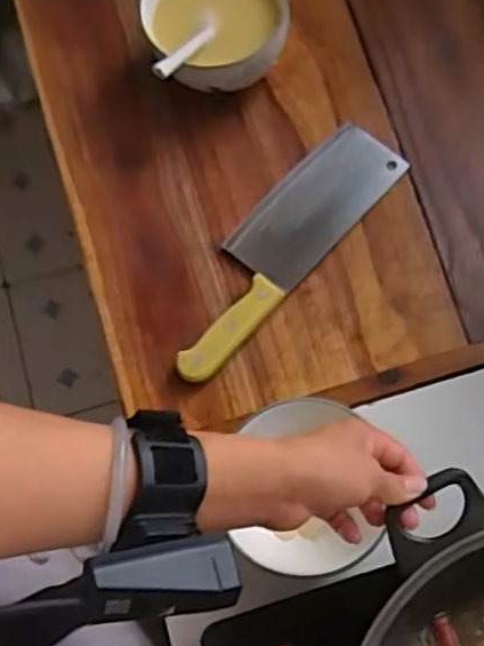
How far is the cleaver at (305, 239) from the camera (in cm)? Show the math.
Edges: (384, 143), (174, 366)
Actual size ≈ 27.7 cm
Apparent size = √((384 − 174)² + (366 − 143)²) = 306 px
Focal length ≈ 730 px
Depth = focal length × actual size ÷ apparent size = 730 × 27.7 ÷ 306 = 66.1 cm
